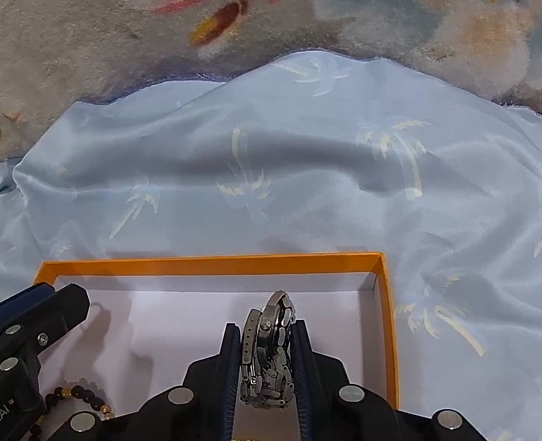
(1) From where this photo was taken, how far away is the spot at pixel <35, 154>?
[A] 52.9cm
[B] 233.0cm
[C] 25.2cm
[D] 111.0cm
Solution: [C]
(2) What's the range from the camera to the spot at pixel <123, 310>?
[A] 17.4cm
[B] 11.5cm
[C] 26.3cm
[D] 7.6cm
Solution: [A]
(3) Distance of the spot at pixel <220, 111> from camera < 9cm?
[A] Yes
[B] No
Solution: [B]
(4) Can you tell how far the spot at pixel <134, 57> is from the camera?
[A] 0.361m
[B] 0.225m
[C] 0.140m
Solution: [B]
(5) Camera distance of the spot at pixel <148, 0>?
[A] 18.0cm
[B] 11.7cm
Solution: [A]
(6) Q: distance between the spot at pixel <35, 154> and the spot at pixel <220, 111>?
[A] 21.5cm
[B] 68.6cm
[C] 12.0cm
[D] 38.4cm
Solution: [A]
